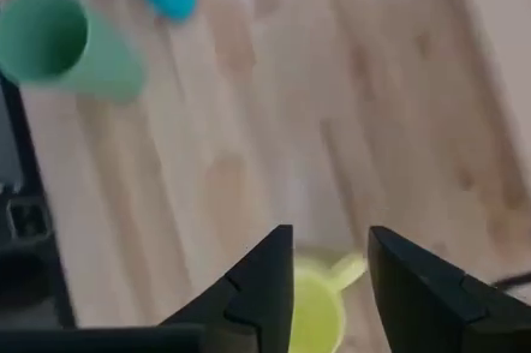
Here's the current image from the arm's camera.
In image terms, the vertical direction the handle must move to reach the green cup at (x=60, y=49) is up.
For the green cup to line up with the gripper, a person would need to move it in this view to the right.
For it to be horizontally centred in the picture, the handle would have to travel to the left.
